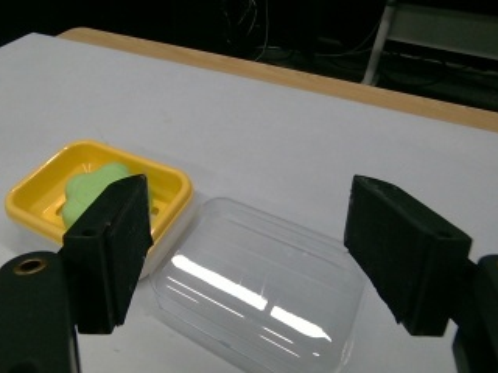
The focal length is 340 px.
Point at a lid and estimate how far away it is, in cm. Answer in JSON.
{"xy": [263, 292], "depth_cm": 23.0}
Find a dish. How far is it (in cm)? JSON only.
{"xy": [44, 195], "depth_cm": 28.0}
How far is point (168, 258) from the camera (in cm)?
25.1
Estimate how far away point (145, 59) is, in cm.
48.0
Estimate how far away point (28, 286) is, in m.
0.060
